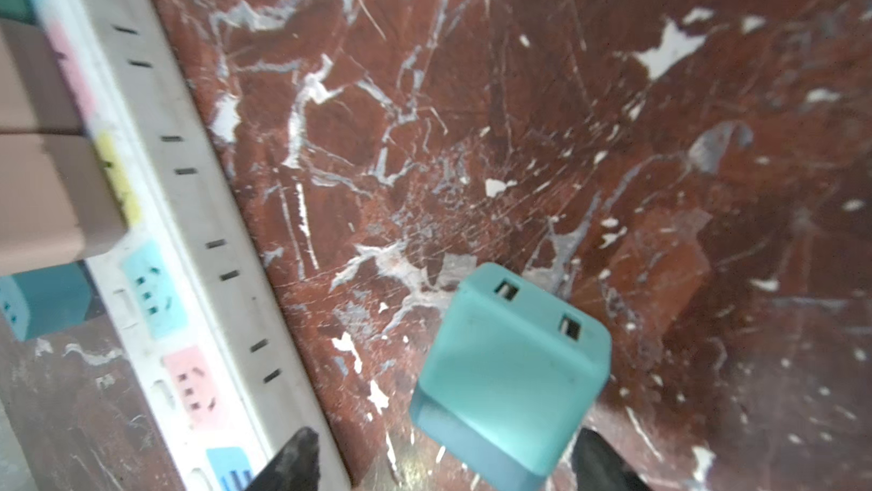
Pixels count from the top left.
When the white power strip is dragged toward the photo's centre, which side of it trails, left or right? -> left
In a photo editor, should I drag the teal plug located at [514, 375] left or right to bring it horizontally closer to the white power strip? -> left
